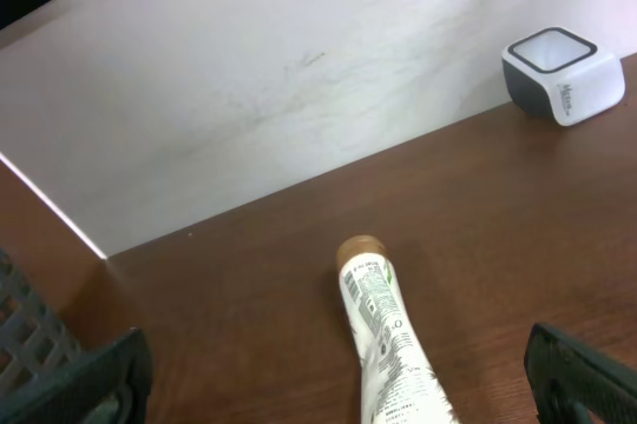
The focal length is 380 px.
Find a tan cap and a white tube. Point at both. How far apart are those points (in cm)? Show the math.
Tan cap: pixel (359, 245), depth ≈ 33.3 cm
White tube: pixel (404, 398), depth ≈ 21.4 cm
Gap across the image ≈ 7.9 cm
Depth gap = 33.3 - 21.4 = 11.9 cm
Distance = √(gap across the image² + depth gap²) = √(7.9² + 11.9²) = 14.3 cm
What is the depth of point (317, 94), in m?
0.572
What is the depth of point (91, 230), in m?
0.697
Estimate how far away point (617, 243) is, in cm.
29.1
